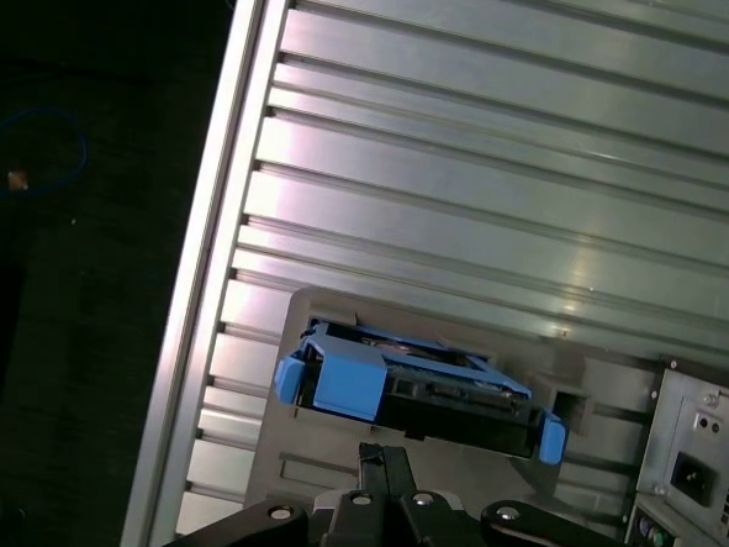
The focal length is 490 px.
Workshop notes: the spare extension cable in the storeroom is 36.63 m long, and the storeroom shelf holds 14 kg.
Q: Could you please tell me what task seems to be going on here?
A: Handling or sorting hardware parts
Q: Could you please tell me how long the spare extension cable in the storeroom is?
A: The spare extension cable is 36.63 m long.
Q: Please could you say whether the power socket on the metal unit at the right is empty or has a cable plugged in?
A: Empty
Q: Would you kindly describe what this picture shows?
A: A dark gripper points toward a blue and black plastic part resting on a grey panel, on a ridged metal surface with a metal unit at the right edge.
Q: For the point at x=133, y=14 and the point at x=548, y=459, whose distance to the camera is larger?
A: the point at x=133, y=14
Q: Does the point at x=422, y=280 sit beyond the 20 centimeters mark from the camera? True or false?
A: true
